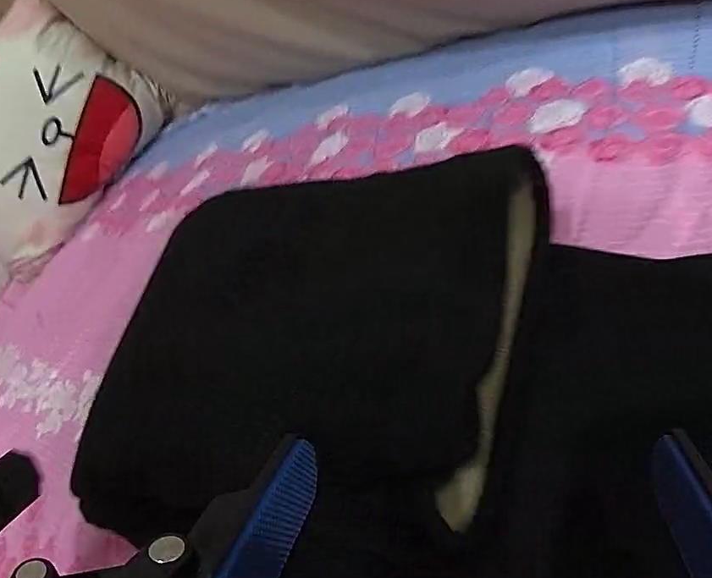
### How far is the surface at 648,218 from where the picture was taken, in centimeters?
23.1

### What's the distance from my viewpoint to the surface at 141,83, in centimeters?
72.1

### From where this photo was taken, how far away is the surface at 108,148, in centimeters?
72.0

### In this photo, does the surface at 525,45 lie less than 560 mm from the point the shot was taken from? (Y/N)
Y

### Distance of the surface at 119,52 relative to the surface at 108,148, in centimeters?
14.5

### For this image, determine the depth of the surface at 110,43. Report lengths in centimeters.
64.2

